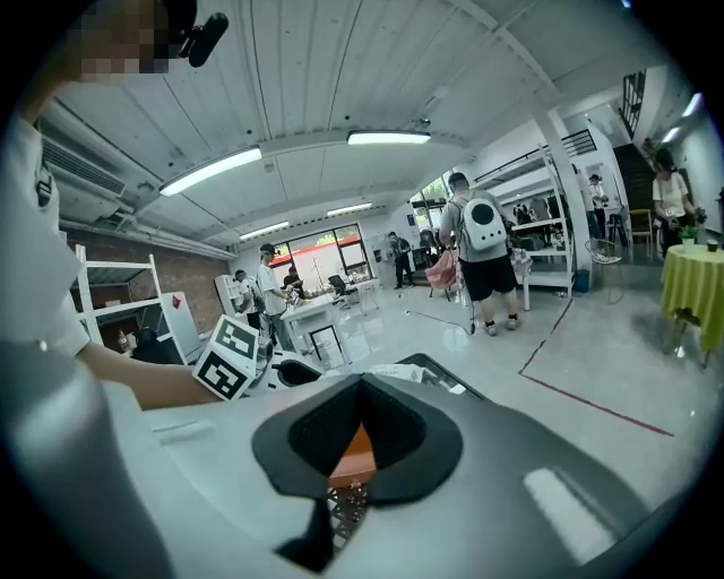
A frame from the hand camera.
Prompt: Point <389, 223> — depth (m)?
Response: About 4.69m from the camera.

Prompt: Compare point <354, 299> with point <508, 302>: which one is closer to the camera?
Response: Looks like point <508, 302>.

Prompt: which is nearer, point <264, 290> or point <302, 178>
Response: Point <264, 290> is nearer the lens.

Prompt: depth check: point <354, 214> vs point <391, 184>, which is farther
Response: That would be point <354, 214>.

